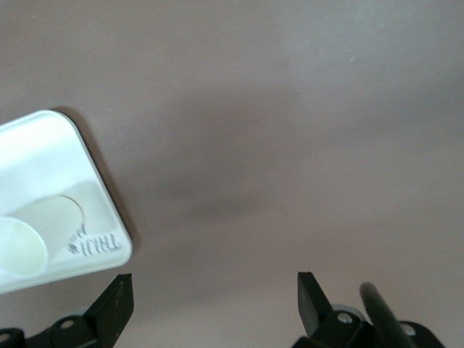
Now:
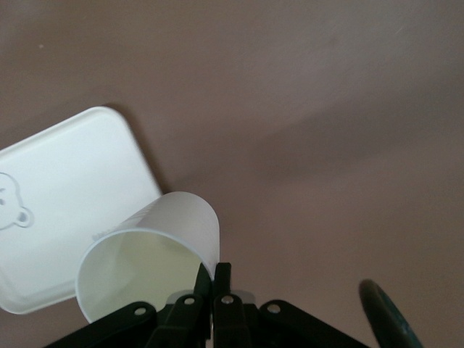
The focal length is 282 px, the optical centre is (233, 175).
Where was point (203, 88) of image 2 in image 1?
[152, 101]
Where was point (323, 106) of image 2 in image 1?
[271, 130]
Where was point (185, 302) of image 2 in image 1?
on the gripper
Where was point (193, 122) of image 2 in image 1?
[143, 133]
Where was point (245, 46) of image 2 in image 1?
[195, 63]
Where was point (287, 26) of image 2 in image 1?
[238, 46]
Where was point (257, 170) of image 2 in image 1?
[204, 185]
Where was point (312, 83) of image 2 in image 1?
[260, 106]
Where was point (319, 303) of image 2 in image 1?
[259, 312]
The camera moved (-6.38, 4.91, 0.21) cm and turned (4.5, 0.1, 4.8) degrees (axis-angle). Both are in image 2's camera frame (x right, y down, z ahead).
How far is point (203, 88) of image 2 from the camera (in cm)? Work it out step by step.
In image 1: (152, 101)
Lens distortion: small
With the camera's turn undone = (152, 101) rotated by (-4.5, -0.1, -4.8) degrees = (148, 131)
Parallax in x = 148 − 203 = -55 px
Pixels from centre = 148 − 233 = -85 px
Depth = (focal length × move right − pixels from centre × move ahead) ÷ parallax = (282 × (-6.38) − (-85) × 0.21) ÷ (-55) = (-1799.16 − (-17.85)) ÷ (-55) = -1781.31 ÷ (-55) = 32.4 cm
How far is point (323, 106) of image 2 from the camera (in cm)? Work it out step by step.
In image 1: (271, 130)
Lens distortion: small
With the camera's turn undone = (271, 130) rotated by (-4.5, -0.1, -4.8) degrees = (267, 149)
Parallax in x = 267 − 323 = -56 px
Pixels from centre = 267 − 233 = 34 px
Depth = (focal length × move right − pixels from centre × move ahead) ÷ parallax = (282 × (-6.38) − 34 × 0.21) ÷ (-56) = (-1799.16 − 7.14) ÷ (-56) = -1806.3 ÷ (-56) = 32.3 cm
